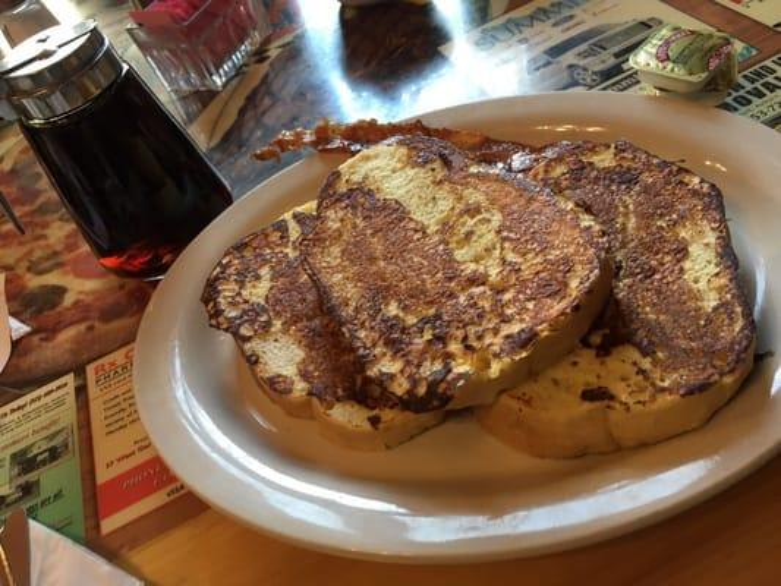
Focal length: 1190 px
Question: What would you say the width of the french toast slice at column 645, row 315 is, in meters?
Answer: 0.105 metres

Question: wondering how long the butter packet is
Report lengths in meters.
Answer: 0.047 metres

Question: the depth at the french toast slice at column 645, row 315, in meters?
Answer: 0.429 metres

